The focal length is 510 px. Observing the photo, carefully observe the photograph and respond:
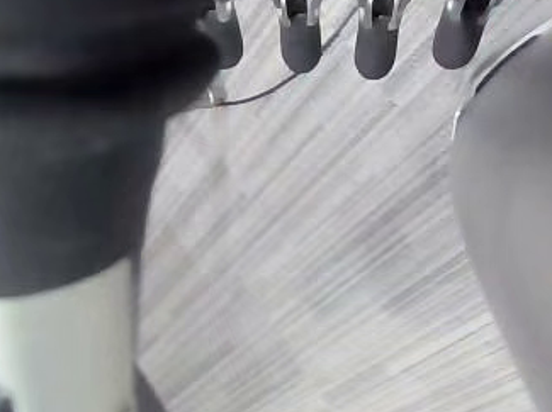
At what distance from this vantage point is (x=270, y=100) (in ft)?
2.517

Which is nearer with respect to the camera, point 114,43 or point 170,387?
point 114,43

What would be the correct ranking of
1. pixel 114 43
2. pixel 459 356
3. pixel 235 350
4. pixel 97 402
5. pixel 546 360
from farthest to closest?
pixel 235 350 → pixel 459 356 → pixel 546 360 → pixel 97 402 → pixel 114 43

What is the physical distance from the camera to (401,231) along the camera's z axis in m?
0.702

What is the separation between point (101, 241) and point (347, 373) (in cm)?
80.5

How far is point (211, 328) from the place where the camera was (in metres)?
0.978

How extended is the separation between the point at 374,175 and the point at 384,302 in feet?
0.612

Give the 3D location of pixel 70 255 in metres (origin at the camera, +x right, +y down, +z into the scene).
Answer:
(-0.024, 0.006, 0.062)

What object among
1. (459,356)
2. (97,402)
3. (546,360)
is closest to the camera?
(97,402)

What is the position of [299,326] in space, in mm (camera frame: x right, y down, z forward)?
(40, 193, 852)

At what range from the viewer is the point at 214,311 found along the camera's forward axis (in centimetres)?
95.9

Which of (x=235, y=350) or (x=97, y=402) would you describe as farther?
(x=235, y=350)

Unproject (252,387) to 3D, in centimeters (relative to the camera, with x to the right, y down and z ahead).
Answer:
(-4.1, 32.1, 95.5)

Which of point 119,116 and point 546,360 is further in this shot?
point 546,360

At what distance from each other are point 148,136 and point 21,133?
0.045ft

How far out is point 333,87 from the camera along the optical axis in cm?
70.6

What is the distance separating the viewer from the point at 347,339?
31.52 inches

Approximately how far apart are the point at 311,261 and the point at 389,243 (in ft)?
0.459

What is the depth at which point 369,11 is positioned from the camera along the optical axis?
0.143 meters

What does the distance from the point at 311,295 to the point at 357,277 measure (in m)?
0.093

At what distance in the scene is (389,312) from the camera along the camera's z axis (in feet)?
2.442

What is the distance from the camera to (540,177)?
14.0 cm
